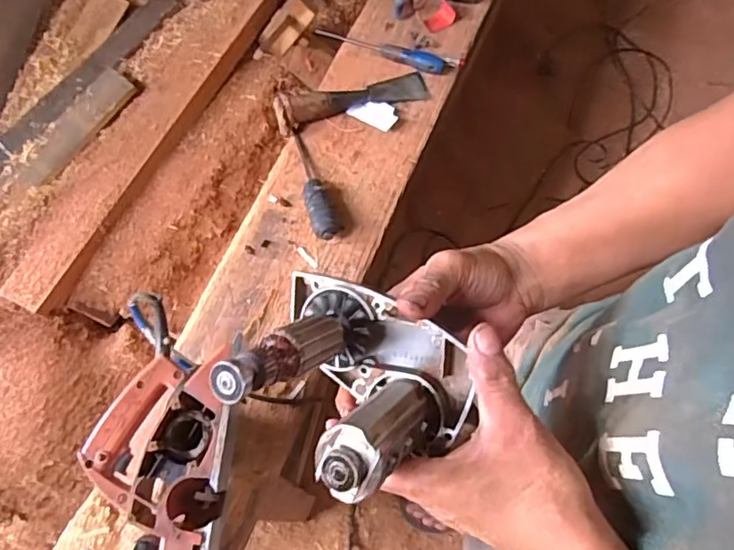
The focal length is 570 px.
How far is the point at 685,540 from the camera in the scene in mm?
275

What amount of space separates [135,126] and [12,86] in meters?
0.324

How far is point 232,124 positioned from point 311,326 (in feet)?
2.653

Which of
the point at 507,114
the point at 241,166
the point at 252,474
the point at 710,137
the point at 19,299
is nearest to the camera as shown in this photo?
the point at 710,137

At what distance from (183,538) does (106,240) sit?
557 mm

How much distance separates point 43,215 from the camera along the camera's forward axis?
987 mm

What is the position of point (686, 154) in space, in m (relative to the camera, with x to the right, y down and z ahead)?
(0.226, -0.085, 0.401)

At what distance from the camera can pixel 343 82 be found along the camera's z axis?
3.016 ft

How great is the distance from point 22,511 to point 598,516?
1.120m

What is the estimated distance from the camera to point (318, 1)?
3.717 ft

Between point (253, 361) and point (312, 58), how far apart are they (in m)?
0.949

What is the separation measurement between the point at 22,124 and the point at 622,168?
110.7 centimetres

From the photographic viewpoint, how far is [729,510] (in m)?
0.251

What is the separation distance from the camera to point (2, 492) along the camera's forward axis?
103.1cm

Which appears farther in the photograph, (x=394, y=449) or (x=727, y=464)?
(x=394, y=449)

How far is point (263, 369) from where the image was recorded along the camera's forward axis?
0.963ft

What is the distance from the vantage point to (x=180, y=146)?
1025 mm

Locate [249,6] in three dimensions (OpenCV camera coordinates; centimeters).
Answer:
(-22.8, -52.3, 111.0)

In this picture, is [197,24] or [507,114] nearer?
[197,24]

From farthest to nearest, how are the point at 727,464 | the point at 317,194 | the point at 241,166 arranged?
the point at 241,166
the point at 317,194
the point at 727,464

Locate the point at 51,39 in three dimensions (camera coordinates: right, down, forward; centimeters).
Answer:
(-63.4, -47.3, 114.6)

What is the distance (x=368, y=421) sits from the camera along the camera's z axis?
31.0cm

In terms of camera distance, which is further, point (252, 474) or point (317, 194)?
point (317, 194)
